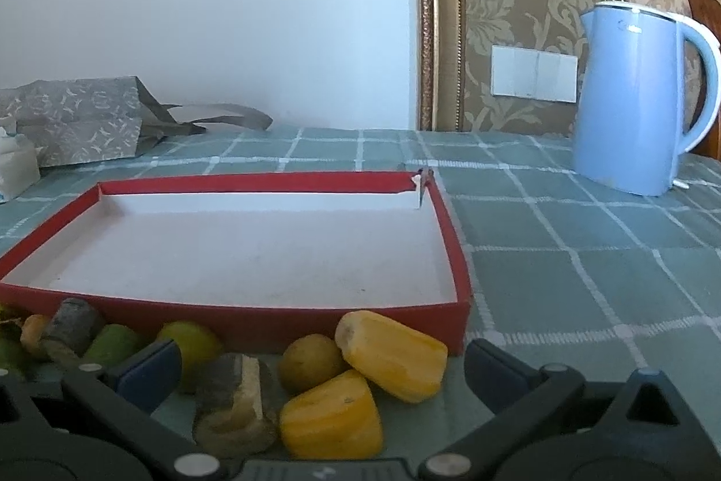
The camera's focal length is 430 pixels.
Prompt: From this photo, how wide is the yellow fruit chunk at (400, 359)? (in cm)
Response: It's about 2.8 cm across.

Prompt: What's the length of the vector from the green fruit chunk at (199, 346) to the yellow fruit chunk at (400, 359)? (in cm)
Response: The distance is about 9.2 cm.

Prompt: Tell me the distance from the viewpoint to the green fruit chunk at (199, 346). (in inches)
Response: Depth: 7.5 in.

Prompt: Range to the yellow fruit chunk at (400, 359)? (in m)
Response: About 0.177 m from the camera.

